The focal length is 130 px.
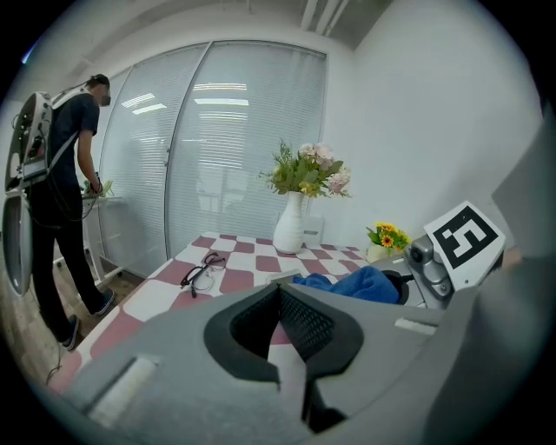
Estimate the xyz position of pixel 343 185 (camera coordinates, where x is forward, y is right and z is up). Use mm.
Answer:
(285, 157, 84)

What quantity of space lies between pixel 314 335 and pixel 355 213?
0.805 m

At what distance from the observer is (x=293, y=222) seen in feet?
1.306

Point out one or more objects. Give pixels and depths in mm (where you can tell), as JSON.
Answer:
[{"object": "calculator", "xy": [283, 276], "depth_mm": 250}, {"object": "cloth", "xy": [353, 283], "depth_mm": 109}, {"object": "person", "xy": [66, 174]}]

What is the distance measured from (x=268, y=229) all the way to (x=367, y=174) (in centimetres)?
71.1

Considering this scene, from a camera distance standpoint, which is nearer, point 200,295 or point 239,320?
point 239,320

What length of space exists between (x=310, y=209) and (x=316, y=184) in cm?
53.9

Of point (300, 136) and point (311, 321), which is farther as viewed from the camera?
point (300, 136)

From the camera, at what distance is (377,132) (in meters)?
0.553

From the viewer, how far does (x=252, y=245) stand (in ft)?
1.407

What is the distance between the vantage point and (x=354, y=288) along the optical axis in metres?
0.105

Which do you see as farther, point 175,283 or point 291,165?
point 291,165

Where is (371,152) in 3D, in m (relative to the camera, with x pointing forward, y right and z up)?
(0.612, 0.546, 0.398)

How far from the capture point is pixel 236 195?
2.727ft

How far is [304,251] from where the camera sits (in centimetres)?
45.1

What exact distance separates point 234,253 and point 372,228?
654 mm

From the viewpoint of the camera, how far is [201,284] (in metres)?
0.209

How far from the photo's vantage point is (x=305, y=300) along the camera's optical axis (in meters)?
0.076
